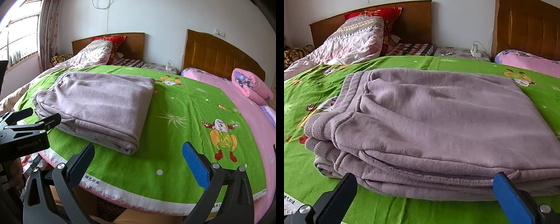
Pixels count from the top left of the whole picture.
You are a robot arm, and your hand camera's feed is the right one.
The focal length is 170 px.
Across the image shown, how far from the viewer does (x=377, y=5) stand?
142.4cm

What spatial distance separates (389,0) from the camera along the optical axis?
1393 millimetres

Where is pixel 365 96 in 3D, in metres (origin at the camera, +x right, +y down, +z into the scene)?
(-0.074, -0.022, 0.209)

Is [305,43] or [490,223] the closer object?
[490,223]

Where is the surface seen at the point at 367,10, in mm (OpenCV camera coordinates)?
(-571, -1079, 1436)

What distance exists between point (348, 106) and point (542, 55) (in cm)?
173.8

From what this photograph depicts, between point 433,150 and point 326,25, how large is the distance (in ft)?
6.903

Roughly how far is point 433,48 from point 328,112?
1.522 meters

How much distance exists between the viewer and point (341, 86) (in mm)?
372

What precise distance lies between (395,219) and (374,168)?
5.2cm

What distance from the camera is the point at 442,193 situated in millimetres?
126

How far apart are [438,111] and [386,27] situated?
1383mm

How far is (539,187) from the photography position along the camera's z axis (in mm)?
129

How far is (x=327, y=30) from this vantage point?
1.569 meters

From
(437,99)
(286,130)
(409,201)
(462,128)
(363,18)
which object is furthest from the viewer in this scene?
(363,18)

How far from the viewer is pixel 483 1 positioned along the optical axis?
126.0cm

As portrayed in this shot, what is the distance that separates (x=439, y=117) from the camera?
0.183 m

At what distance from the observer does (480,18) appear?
1367mm

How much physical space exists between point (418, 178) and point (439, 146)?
3.7 cm

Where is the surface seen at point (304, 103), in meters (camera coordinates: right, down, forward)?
(-0.275, -0.028, 0.319)

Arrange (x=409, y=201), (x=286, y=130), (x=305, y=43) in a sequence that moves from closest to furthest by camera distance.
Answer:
(x=409, y=201)
(x=286, y=130)
(x=305, y=43)

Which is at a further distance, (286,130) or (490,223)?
(286,130)

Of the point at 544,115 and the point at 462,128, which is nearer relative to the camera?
the point at 462,128
